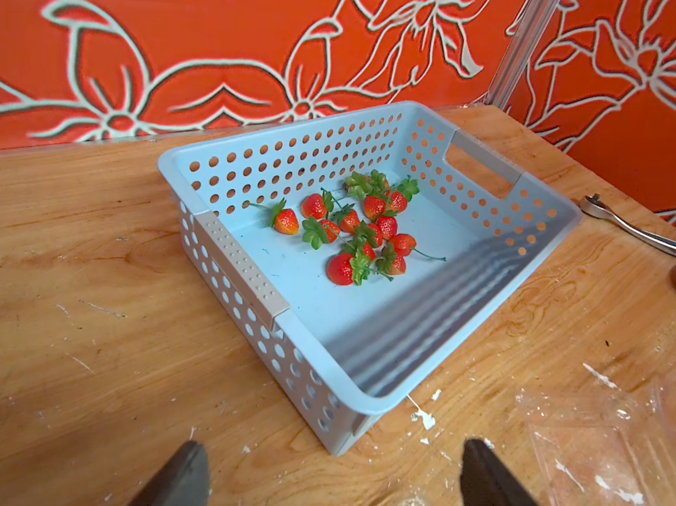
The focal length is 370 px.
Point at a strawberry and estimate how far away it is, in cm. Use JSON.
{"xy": [348, 267], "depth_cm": 31.4}
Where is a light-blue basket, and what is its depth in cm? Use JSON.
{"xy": [348, 346], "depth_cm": 27.7}
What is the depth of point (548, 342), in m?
0.328
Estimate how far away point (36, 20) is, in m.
0.320
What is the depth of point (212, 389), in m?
0.235
